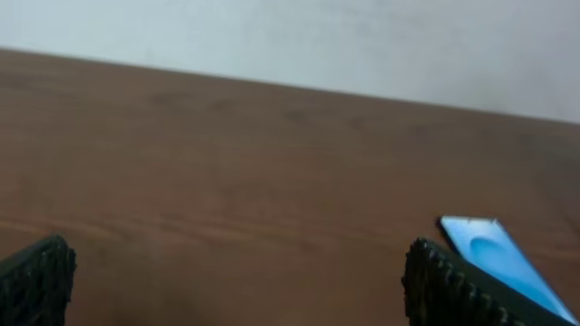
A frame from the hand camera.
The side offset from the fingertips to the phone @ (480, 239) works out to 248 mm to the right.
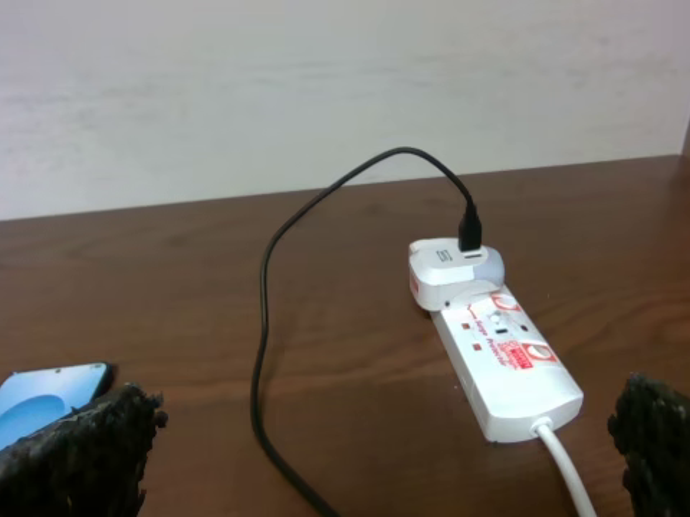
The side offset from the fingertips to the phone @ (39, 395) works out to 227 mm to the left.
